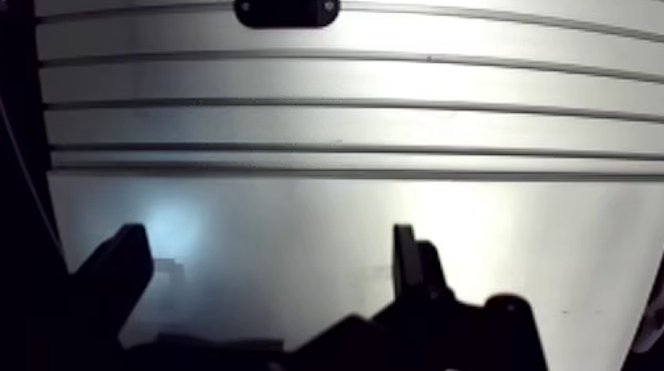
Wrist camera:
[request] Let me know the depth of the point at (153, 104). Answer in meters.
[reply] 0.520
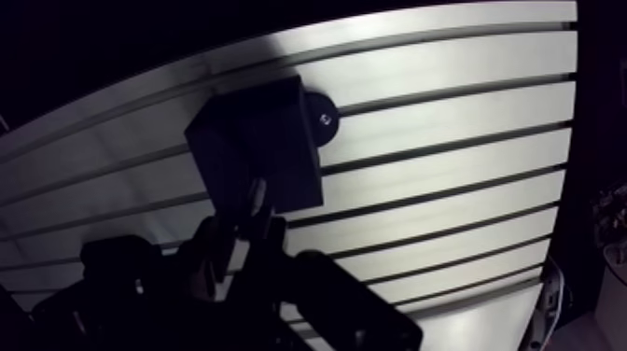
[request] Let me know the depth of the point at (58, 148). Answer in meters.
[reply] 0.286
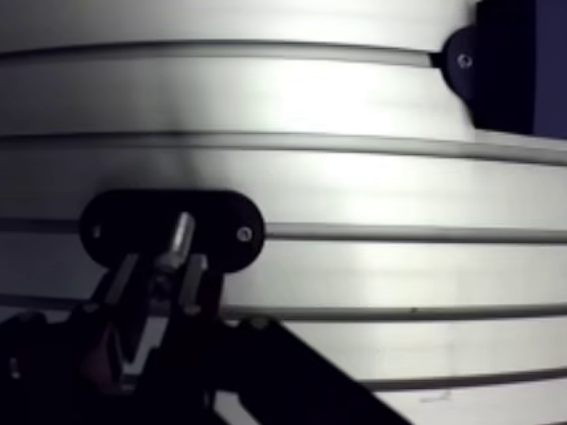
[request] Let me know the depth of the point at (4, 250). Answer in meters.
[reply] 0.280
